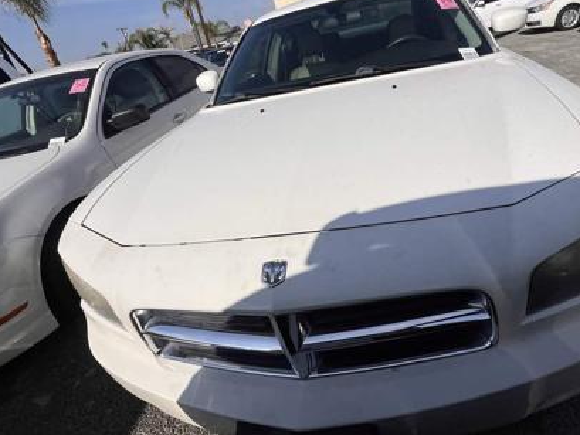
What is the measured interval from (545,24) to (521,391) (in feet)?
38.4

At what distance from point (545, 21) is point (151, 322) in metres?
11.9

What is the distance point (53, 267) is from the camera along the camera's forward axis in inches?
98.1

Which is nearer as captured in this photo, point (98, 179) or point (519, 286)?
point (519, 286)

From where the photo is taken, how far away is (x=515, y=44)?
943 centimetres

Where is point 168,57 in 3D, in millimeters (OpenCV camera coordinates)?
(-1243, -1664, 4504)

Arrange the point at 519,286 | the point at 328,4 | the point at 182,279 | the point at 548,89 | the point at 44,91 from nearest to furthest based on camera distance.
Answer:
1. the point at 519,286
2. the point at 182,279
3. the point at 548,89
4. the point at 328,4
5. the point at 44,91

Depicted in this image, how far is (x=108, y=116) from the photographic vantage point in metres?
3.29

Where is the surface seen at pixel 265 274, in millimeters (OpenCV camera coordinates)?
(-59, 147, 1119)

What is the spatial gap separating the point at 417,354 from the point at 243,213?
648mm

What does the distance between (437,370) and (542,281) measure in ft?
1.16

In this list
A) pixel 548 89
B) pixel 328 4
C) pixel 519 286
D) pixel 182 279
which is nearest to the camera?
pixel 519 286

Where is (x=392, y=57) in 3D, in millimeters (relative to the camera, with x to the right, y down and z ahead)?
(545, -850, 2186)

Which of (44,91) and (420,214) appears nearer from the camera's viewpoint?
(420,214)

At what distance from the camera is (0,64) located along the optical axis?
5673mm

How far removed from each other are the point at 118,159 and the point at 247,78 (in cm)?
121

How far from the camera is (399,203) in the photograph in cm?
116

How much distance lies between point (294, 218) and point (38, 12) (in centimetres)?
1431

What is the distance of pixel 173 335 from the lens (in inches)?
50.7

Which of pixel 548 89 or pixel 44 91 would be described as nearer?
pixel 548 89

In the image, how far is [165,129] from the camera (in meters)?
3.77

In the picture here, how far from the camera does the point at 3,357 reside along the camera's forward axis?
89.7 inches

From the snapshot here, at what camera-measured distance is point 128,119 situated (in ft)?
10.4
